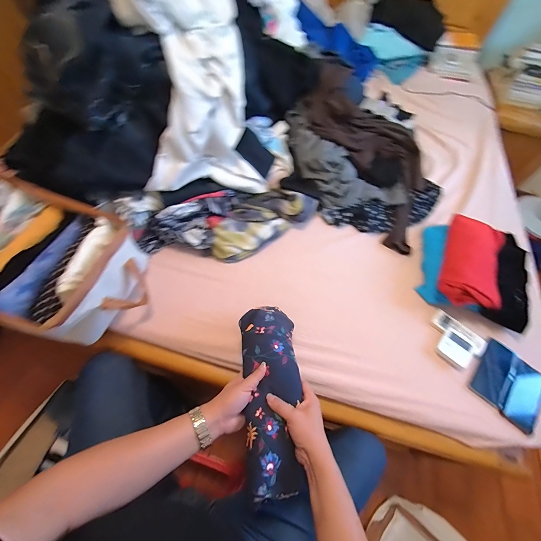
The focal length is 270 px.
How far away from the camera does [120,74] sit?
58.2cm

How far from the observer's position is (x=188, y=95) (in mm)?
622

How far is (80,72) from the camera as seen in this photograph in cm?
54.2

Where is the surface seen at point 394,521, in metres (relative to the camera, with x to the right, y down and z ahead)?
(0.416, 0.838, 0.898)

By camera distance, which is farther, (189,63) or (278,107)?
(278,107)

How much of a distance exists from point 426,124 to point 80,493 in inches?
58.39

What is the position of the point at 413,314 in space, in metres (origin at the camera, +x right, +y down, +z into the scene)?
(0.399, 0.122, 0.749)

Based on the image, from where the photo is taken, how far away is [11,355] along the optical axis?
100.5cm

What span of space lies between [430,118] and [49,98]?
130.0 centimetres

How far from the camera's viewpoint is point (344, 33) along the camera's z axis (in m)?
1.13

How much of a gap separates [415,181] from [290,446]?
871 millimetres

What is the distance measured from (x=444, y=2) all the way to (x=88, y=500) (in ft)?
7.23

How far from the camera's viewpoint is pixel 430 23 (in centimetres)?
125.0

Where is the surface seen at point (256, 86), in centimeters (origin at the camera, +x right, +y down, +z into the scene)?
(-4.3, -58.4, 85.5)

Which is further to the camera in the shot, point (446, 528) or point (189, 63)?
point (446, 528)

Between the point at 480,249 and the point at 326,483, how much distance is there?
2.257 ft

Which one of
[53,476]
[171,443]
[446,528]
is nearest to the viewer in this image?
[53,476]

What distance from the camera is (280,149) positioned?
3.019 ft

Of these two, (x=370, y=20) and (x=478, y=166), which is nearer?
(x=478, y=166)

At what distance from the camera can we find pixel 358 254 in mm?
860

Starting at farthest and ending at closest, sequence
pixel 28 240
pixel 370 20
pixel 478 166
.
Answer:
pixel 370 20
pixel 478 166
pixel 28 240

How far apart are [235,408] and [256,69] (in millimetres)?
930

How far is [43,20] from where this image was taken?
0.53 meters
